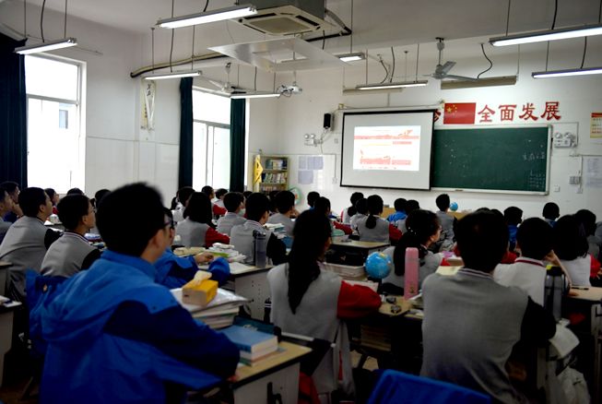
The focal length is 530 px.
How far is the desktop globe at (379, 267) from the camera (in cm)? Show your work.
Endpoints: (377, 251), (377, 279)
Real size ≈ 16.5 cm
Size in the image = 279 - 251 = 28 px
Distance = focal length · real size / size in the image = 530 · 16.5 / 28 = 312.3 cm
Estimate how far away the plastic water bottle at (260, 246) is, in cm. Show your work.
Endpoints: (259, 231), (259, 268)
Real size ≈ 28.5 cm
Size in the image = 268 - 231 = 37 px
Distance = focal length · real size / size in the image = 530 · 28.5 / 37 = 408.2 cm
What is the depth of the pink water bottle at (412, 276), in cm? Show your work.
Endpoints: (412, 247), (410, 299)
Real size ≈ 29.5 cm
Size in the image = √((412 - 410)² + (299 - 247)²) = 52 px
Distance = focal length · real size / size in the image = 530 · 29.5 / 52 = 300.7 cm
